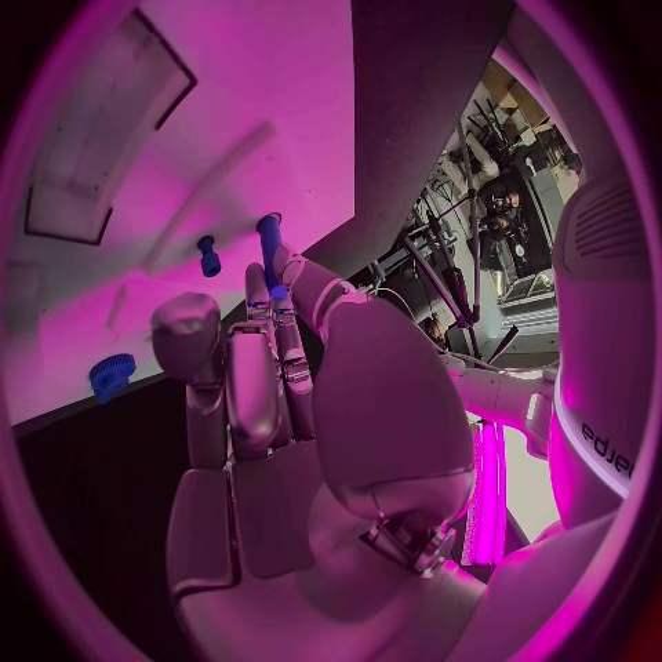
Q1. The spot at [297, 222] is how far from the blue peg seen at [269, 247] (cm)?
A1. 5.9

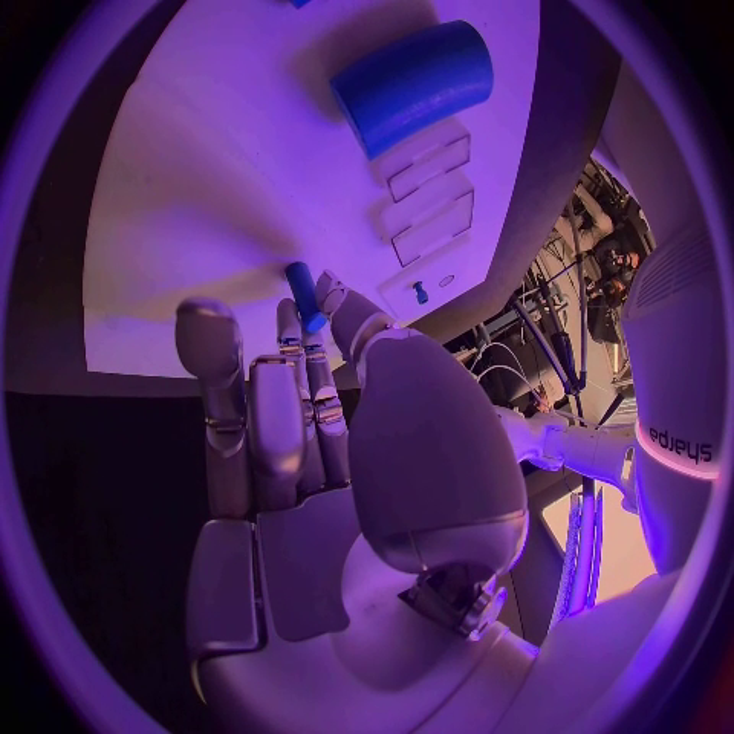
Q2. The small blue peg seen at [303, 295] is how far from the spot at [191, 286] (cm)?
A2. 8.4

